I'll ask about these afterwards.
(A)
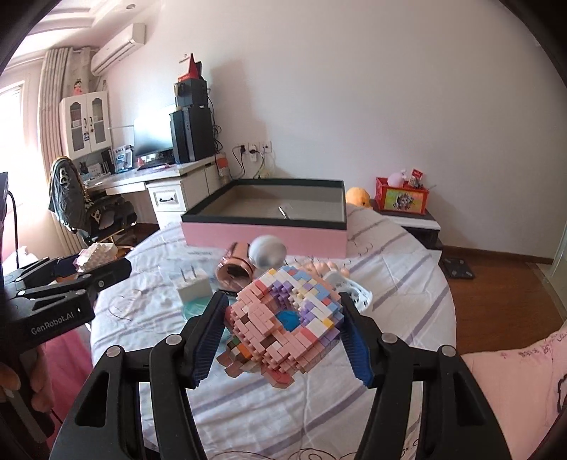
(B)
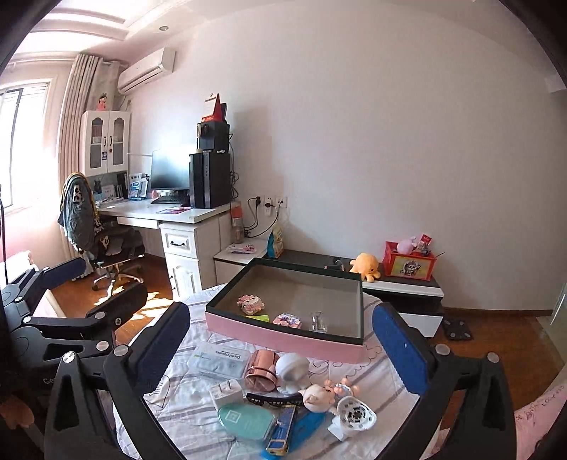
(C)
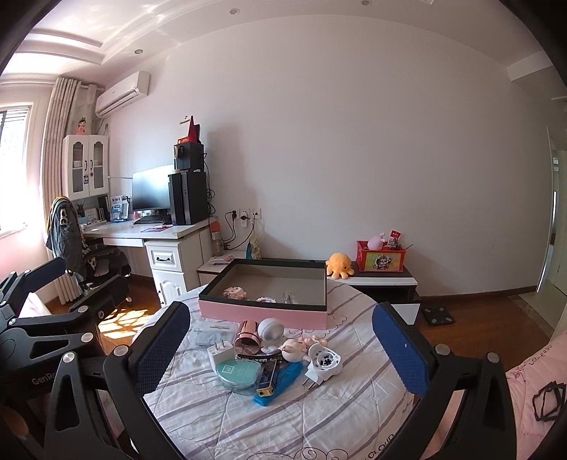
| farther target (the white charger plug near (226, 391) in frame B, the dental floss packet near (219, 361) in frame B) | The dental floss packet |
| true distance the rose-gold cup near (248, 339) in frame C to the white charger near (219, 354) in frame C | 65 mm |
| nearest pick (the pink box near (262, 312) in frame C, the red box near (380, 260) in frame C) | The pink box |
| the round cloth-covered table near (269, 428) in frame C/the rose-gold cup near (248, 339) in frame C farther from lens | The rose-gold cup |
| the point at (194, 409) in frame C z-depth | 228 mm |
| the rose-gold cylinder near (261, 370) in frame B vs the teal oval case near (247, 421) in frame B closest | The teal oval case |
